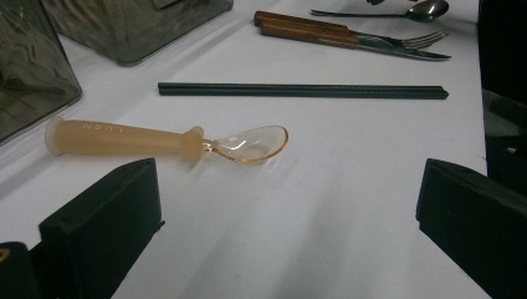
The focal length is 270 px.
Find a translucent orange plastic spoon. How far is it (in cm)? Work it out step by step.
Position in the image: (86, 137)
Edges: (45, 135), (284, 146)
Apparent size = √((284 - 45)² + (146 - 135)²) = 239 px
Physical size ≈ 13.0 cm
Depth = focal length · physical size / apparent size = 270 · 13.0 / 239 = 14.7 cm
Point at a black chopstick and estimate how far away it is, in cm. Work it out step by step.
Position in the image: (352, 91)
Edges: (158, 88), (446, 92)
Apparent size = √((446 - 158)² + (92 - 88)²) = 288 px
Physical size ≈ 23.4 cm
Depth = focal length · physical size / apparent size = 270 · 23.4 / 288 = 21.9 cm
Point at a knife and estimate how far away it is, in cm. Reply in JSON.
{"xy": [313, 31], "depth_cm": 25.8}
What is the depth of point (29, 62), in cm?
14.1
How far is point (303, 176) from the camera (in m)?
0.159
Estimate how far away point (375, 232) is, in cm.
14.1
